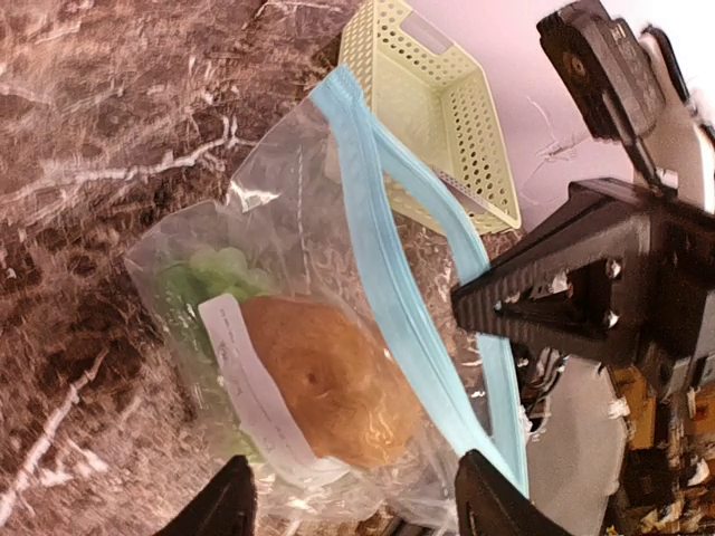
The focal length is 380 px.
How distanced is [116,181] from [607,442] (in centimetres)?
86.5

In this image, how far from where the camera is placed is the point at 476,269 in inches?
5.52

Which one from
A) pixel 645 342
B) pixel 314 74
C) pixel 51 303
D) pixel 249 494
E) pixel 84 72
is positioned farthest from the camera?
pixel 314 74

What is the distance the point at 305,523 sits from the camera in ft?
0.76

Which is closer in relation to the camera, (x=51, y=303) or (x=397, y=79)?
(x=51, y=303)

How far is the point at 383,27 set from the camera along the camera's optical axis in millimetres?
447

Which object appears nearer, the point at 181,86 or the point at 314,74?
the point at 181,86

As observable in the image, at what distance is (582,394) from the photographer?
0.55 metres

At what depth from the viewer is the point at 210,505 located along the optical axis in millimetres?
66

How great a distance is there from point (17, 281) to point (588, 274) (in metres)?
0.30

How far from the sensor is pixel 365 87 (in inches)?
12.17

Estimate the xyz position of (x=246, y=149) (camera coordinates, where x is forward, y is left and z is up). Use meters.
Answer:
(0.302, 0.084, 0.100)

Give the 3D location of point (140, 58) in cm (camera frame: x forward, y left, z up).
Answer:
(26.0, 17.7, 18.0)

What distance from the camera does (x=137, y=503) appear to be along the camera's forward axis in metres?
0.17

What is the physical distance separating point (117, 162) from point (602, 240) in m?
0.28

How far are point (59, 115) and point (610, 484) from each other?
989 millimetres

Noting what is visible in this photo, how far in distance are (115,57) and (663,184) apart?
1.225ft

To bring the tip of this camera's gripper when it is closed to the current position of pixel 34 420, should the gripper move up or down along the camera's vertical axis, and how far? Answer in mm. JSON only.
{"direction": "down", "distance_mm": 32}

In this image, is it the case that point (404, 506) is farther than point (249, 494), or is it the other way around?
point (404, 506)

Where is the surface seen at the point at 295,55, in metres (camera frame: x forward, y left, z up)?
(0.377, 0.058, 0.237)

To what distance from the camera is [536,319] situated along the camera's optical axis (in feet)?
0.46

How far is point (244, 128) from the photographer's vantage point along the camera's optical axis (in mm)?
306

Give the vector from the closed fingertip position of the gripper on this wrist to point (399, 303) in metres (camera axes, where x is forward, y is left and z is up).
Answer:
(0.028, -0.014, 0.043)

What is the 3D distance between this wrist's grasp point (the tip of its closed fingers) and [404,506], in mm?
241

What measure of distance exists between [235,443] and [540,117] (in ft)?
2.03

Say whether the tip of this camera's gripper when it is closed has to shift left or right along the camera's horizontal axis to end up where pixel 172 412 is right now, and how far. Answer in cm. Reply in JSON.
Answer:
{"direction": "left", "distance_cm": 11.0}

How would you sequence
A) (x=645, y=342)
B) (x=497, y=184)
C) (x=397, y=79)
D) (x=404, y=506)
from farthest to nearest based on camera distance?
(x=397, y=79) > (x=497, y=184) > (x=404, y=506) > (x=645, y=342)
